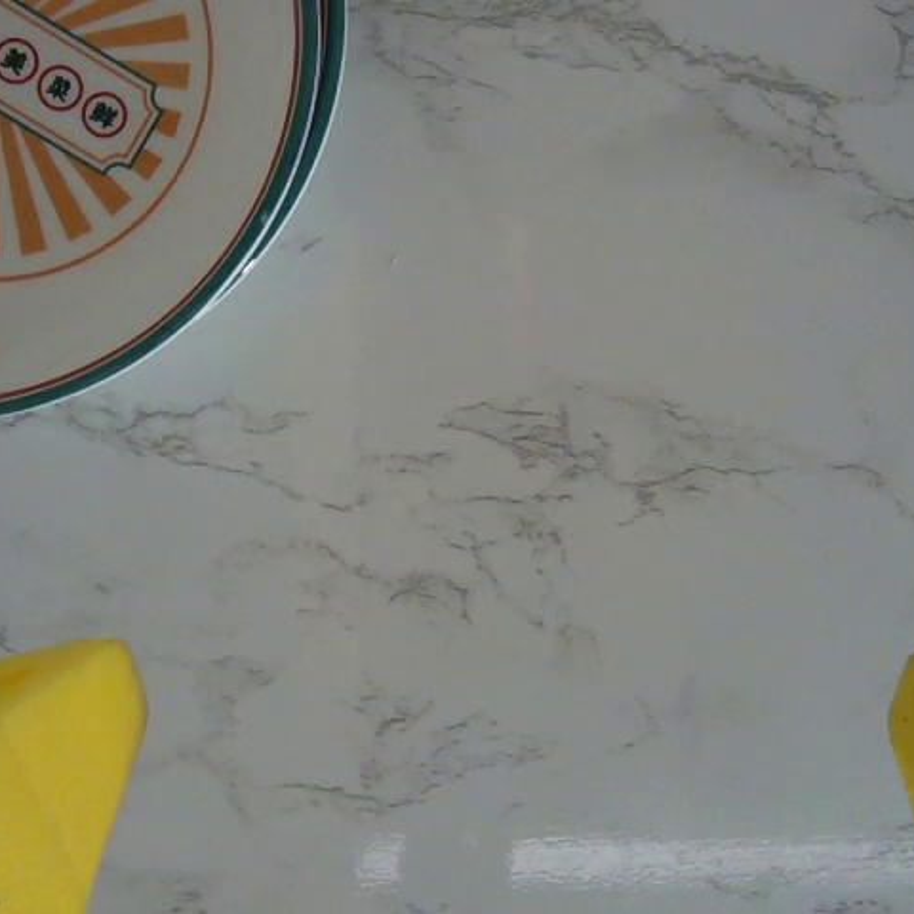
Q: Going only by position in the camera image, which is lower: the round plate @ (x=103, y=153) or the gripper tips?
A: The gripper tips are lower in the camera image.
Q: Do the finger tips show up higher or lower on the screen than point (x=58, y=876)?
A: The finger tips are higher in the picture.
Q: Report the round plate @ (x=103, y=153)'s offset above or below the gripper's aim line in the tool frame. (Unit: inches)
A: You'd move 1.8 in up.
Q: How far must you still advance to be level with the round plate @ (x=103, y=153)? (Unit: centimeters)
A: About 14.8 cm, forward only.
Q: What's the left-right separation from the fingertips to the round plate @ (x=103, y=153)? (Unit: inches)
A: Probably 4.6 in to the left.
